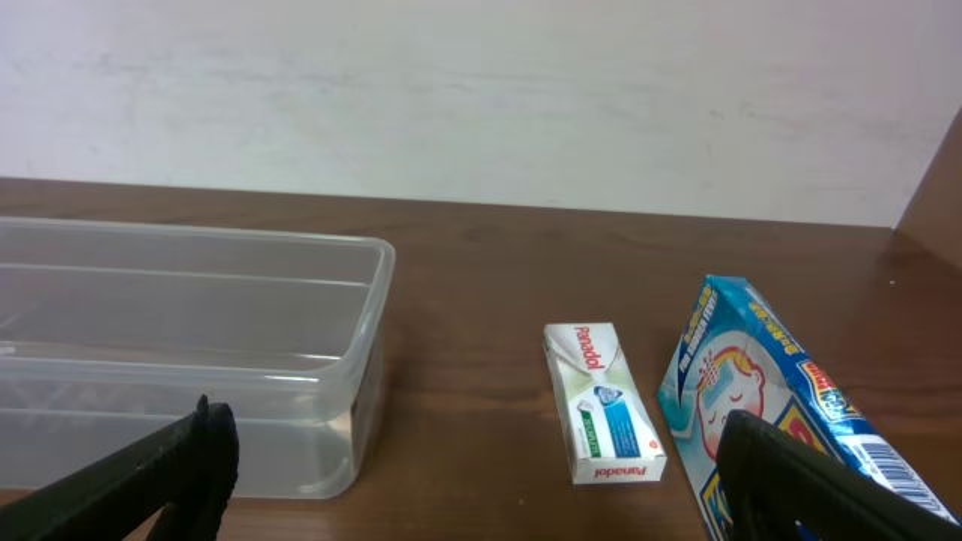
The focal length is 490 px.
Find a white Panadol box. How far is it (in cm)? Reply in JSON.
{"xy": [617, 451], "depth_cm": 27.1}
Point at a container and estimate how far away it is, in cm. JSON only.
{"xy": [158, 314], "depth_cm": 33.9}
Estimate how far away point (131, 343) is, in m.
0.350
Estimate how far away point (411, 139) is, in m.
0.576
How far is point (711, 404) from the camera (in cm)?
27.4
